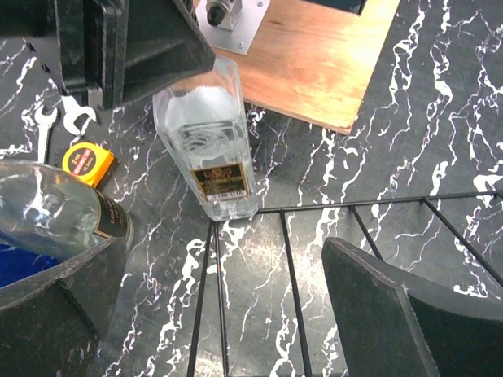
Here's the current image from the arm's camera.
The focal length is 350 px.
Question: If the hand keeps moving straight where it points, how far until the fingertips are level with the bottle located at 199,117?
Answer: 117 mm

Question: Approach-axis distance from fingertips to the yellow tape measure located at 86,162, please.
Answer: 255 mm

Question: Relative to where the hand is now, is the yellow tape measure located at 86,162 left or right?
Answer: Left

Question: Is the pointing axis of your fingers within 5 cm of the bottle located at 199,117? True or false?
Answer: True

